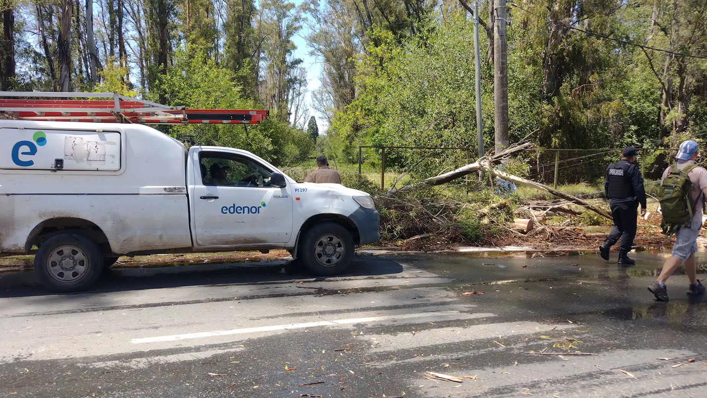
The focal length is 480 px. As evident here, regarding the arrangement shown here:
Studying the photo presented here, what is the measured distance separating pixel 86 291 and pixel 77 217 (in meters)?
1.00

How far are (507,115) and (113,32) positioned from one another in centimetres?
3591

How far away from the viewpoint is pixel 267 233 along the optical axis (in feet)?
23.3

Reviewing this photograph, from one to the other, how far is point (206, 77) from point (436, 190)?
747 inches

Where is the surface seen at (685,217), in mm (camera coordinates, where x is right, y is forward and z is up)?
(3901, 5698, -218)

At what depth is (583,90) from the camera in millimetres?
20457

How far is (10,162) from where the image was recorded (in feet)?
20.0

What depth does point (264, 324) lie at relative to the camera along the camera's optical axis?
5054 mm

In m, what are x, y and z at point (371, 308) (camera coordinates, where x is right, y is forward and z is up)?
(0.21, 5.63, -1.28)

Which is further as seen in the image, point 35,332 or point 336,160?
point 336,160

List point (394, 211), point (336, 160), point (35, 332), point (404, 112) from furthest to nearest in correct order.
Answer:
point (404, 112) > point (336, 160) > point (394, 211) > point (35, 332)

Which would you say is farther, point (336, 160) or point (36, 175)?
point (336, 160)

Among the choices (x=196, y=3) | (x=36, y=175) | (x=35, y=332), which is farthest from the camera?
(x=196, y=3)

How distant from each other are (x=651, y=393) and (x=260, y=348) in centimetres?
314

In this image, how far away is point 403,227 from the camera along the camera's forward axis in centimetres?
1034

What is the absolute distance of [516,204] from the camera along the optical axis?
11.6m

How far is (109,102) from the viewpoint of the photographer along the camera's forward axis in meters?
7.14

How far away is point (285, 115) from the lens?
191 feet

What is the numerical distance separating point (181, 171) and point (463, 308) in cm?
422

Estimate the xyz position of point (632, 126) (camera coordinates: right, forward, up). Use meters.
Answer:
(15.94, 27.75, 4.16)

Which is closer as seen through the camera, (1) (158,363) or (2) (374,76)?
(1) (158,363)

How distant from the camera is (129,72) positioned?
27432mm

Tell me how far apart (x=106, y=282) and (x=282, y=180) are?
9.62 ft
